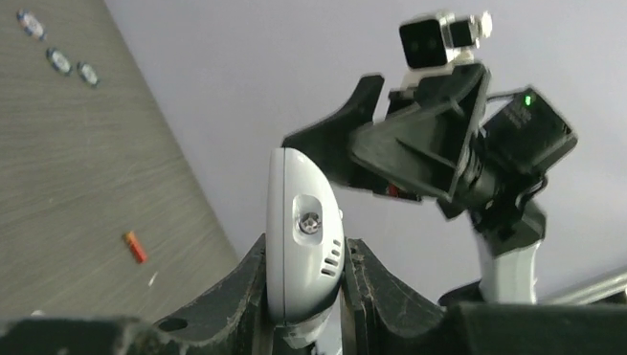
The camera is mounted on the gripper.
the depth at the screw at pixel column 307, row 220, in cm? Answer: 10.1 cm.
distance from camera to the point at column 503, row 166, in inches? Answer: 14.3 in.
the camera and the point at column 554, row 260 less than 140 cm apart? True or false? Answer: True.
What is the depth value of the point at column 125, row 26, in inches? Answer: 32.2 in.
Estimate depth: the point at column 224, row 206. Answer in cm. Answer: 84.5 cm.
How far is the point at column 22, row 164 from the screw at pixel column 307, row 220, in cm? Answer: 44.9 cm.
